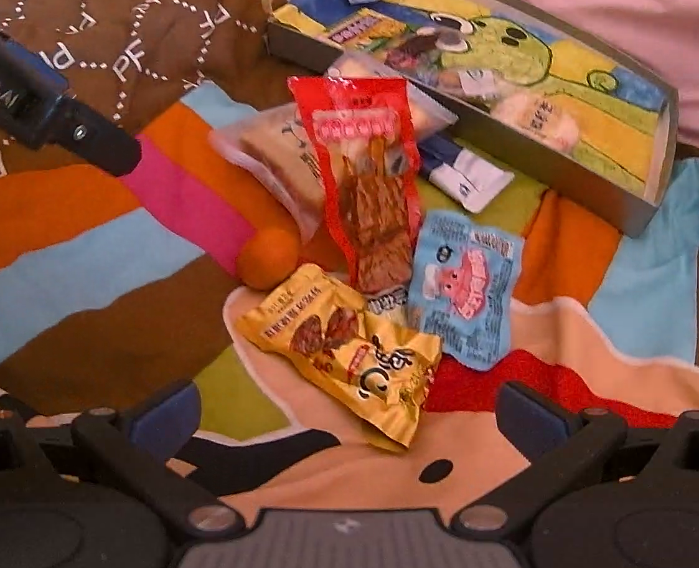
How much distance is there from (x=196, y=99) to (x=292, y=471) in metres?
0.29

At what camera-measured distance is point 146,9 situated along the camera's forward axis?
1.038ft

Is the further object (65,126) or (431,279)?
(431,279)

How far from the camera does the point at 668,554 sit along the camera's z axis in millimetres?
41

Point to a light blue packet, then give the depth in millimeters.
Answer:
(465, 289), 251 millimeters

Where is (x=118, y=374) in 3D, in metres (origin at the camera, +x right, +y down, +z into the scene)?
(-0.105, 0.042, 0.188)

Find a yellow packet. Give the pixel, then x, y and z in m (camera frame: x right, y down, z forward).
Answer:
(344, 345), at (-0.002, 0.030, 0.221)

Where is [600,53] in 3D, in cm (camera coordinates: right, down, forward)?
(27.6, -25.1, 40.5)

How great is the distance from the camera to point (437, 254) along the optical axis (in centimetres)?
26.1

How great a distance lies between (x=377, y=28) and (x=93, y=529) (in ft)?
1.43

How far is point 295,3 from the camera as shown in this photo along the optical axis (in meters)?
0.37

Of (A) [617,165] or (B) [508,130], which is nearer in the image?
(B) [508,130]

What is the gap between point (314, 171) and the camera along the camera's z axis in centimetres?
26.0

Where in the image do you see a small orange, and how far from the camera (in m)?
(268, 259), 0.247 m

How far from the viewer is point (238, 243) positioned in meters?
0.27

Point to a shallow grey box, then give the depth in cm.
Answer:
(662,139), 33.7 cm

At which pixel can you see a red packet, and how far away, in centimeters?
[369, 151], 26.4 centimeters

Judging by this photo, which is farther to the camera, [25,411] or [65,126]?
[25,411]

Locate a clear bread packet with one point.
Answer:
(276, 151)

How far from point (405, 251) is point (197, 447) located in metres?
0.16

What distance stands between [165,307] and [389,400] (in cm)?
12.1

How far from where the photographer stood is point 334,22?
0.40 meters

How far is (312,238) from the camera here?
28.4cm
